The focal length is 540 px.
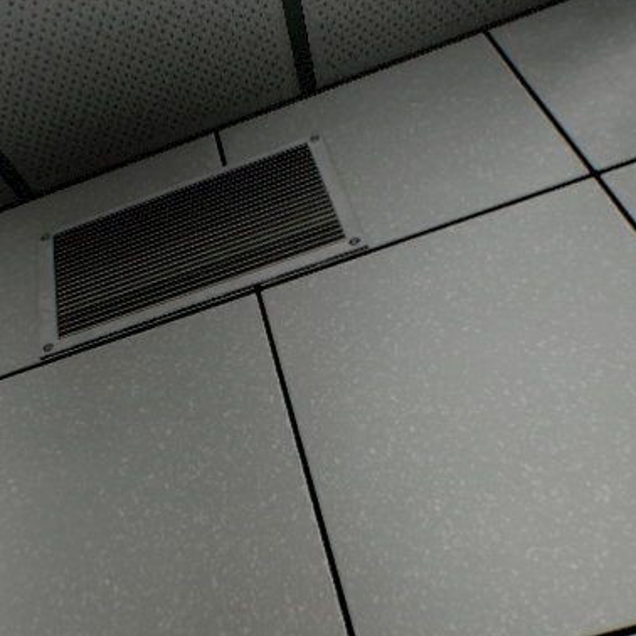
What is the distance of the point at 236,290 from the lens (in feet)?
4.88

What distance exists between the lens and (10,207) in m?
1.88

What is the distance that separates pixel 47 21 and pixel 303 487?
1.38m

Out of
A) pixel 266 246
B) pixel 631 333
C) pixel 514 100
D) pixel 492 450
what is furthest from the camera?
pixel 514 100

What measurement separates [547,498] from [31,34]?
171 cm

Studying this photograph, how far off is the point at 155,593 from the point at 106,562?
0.47ft

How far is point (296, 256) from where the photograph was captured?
1515 millimetres

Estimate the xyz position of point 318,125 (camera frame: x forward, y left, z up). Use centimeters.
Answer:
(182, 1, 59)

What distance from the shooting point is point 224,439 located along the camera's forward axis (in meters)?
1.25

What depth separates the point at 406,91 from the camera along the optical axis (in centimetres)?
183

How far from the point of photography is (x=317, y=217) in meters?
1.58

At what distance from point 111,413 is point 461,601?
938 mm

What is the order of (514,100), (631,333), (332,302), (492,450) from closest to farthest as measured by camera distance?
(492,450)
(631,333)
(332,302)
(514,100)

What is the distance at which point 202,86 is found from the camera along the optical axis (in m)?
1.76

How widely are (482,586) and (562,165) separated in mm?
1108

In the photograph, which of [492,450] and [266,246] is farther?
[266,246]

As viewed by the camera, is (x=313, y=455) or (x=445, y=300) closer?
(x=313, y=455)

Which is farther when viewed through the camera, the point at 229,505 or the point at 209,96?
the point at 209,96

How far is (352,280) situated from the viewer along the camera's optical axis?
4.77 ft

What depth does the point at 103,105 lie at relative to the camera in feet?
5.59

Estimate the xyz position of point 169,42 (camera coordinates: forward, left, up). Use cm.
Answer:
(163, 43, 76)

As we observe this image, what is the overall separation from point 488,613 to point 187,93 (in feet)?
5.37

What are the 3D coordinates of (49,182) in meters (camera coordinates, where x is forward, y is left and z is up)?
(1.84, 0.91, 0.44)
